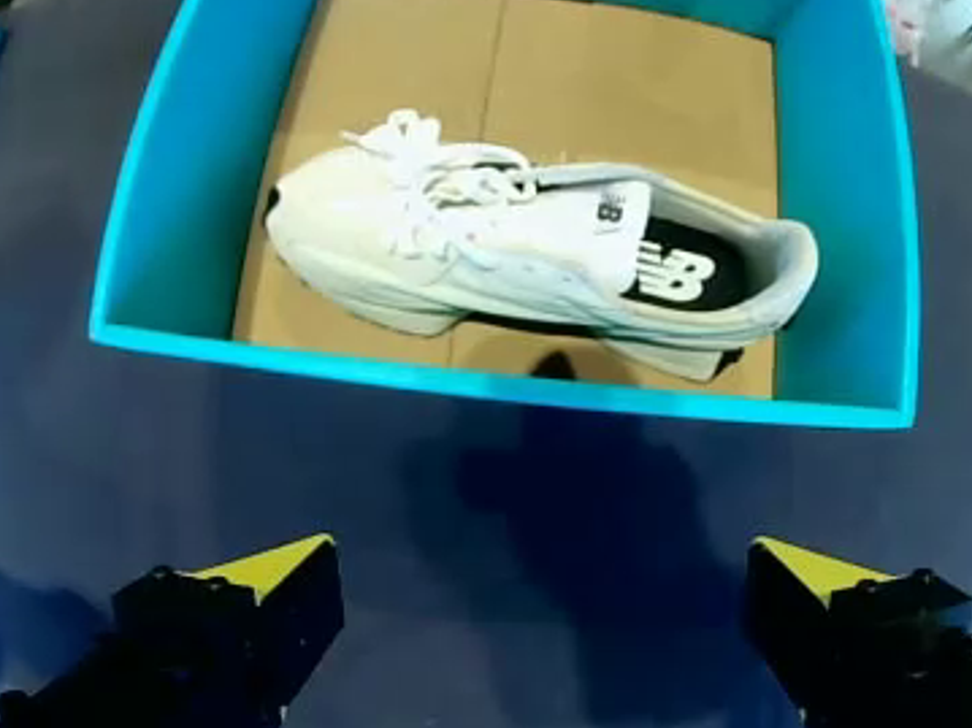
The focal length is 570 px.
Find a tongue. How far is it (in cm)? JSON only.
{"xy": [588, 228], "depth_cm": 24.2}
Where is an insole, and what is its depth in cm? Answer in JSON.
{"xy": [689, 269], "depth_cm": 31.0}
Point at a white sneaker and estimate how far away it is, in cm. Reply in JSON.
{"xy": [418, 231], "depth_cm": 25.9}
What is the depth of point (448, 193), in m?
0.262
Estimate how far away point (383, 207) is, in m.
0.269
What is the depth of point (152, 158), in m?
0.211
